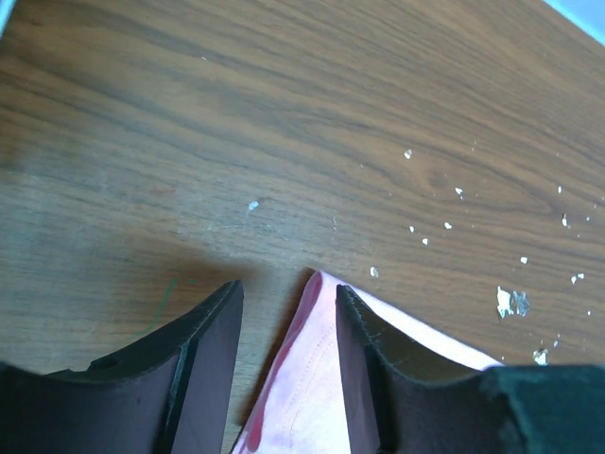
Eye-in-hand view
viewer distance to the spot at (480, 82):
25.1 cm
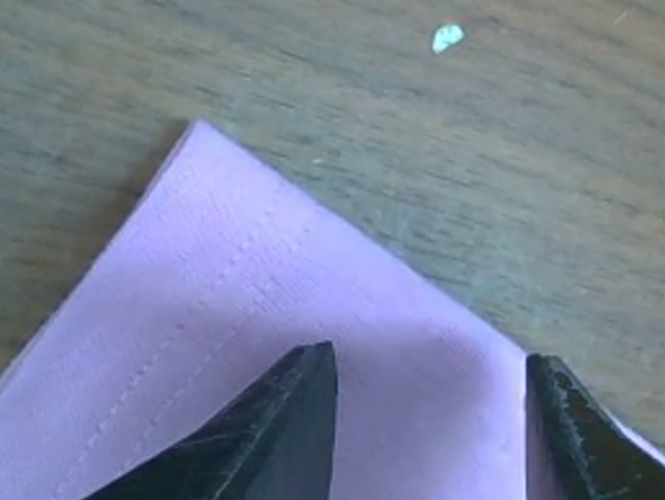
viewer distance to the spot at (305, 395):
12.6 cm
